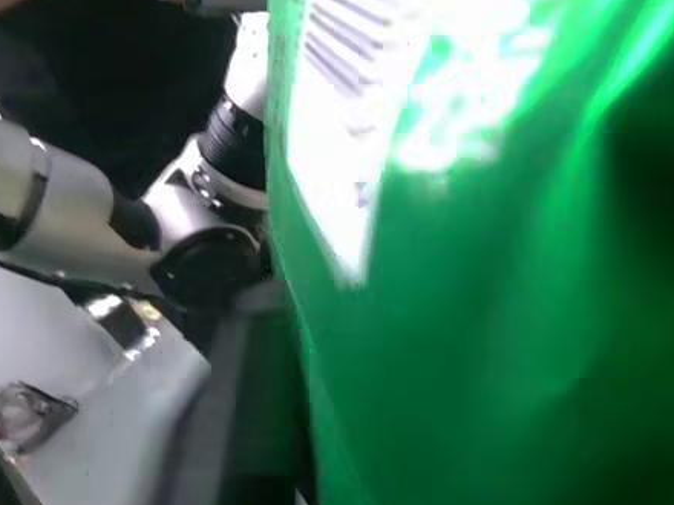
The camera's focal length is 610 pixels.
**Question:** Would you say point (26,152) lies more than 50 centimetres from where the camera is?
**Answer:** No

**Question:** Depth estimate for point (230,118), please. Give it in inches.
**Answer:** Approx. 12.9 inches

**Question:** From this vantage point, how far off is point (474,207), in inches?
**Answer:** Approx. 2.6 inches

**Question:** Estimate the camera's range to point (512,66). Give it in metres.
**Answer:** Approx. 0.069 metres

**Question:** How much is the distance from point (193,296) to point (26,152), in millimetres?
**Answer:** Approx. 115 millimetres

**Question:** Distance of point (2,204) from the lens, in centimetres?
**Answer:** Approx. 27.9 centimetres

